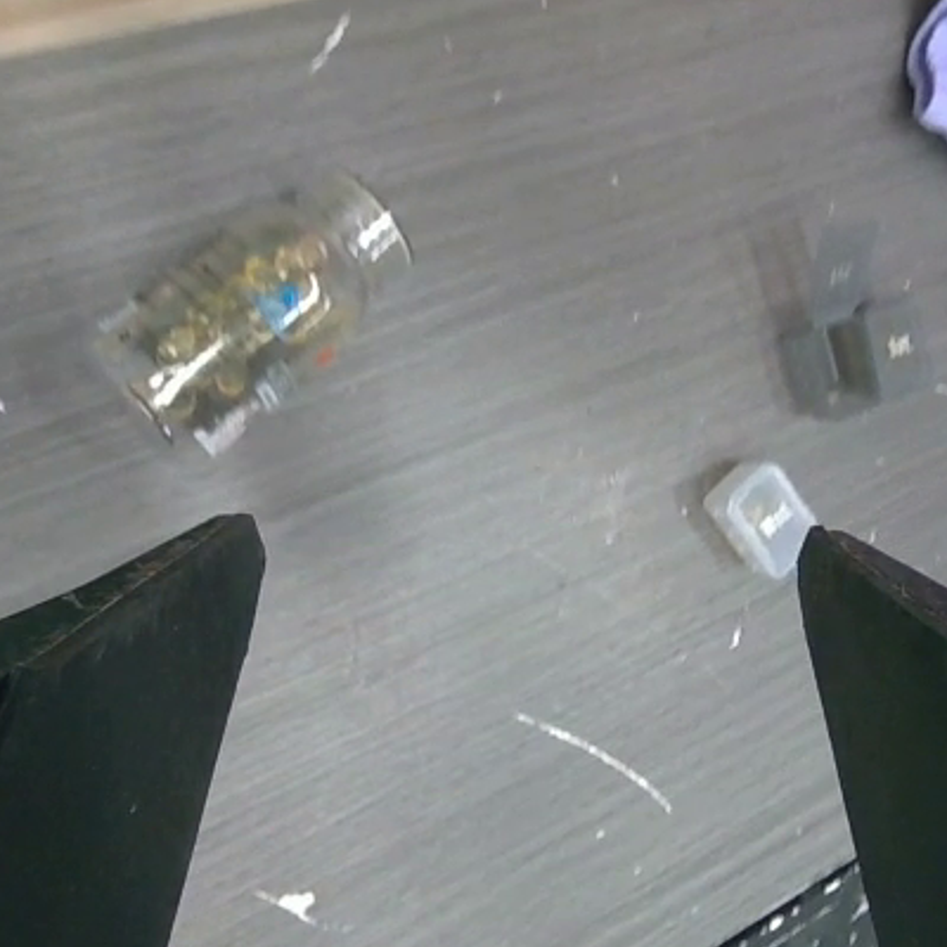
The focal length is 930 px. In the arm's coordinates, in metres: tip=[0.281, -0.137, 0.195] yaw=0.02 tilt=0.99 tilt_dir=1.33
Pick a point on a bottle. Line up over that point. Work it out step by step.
Bottle: at (242, 323)
Going straight down, the gripper lands at: (336, 508)
Offset right in the image ≈ -0.036 m
Offset up in the image ≈ 0.053 m
Image right, in the arm's axes = (cos(yaw), sin(yaw)) = (cos(0.02), sin(0.02)) = (1.000, 0.020)
Image up, in the arm's axes = (-sin(yaw), cos(yaw)) = (-0.020, 1.000)
Move = offset right × image right + offset up × image up = -0.036 × (1.000, 0.020) + 0.053 × (-0.020, 1.000) = (-0.037, 0.052) m
Target = tip + move = (0.281, -0.137) + (-0.037, 0.052) = (0.244, -0.085) m
Length of the move = √((-0.037)² + 0.052²) = 0.064 m
Lined up before the move (within 0.02 m)? 0.064 ≥ 0.02, so no
